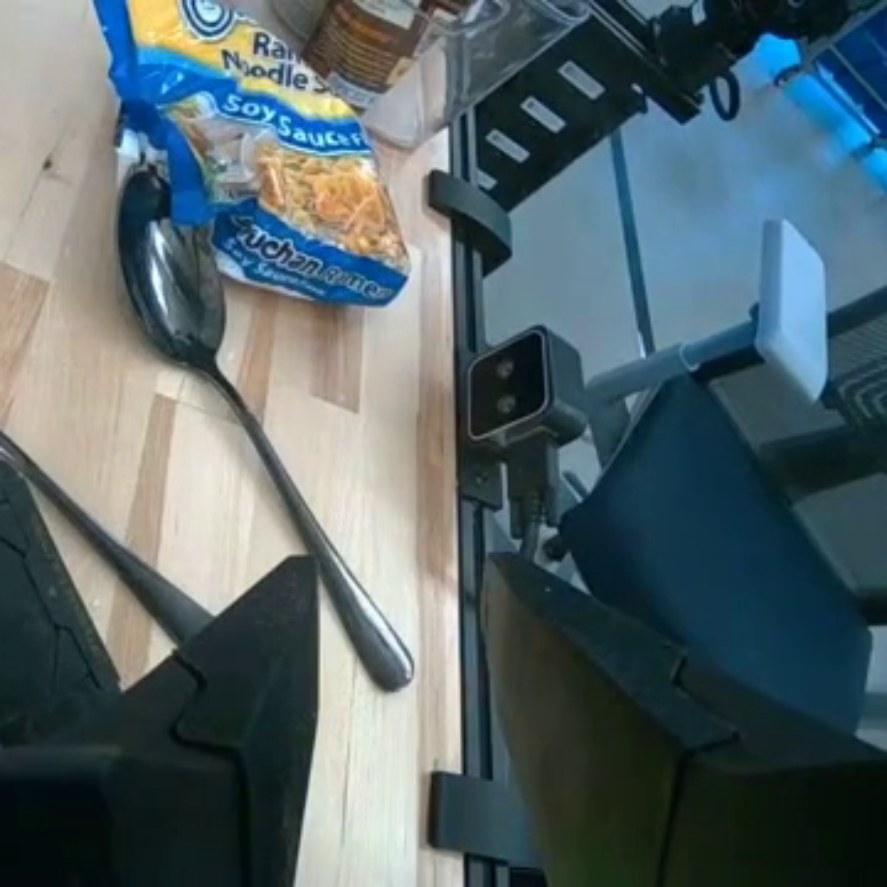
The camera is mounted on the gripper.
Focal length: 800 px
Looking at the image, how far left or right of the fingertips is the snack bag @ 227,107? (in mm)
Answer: Approximately 53 mm left.
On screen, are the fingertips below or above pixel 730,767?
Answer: In the image, the fingertips are above pixel 730,767.
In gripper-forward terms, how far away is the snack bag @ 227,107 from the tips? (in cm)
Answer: The snack bag @ 227,107 is 22.4 cm ahead.
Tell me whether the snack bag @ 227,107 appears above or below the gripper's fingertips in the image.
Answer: The snack bag @ 227,107 appears above the gripper's fingertips in the image.
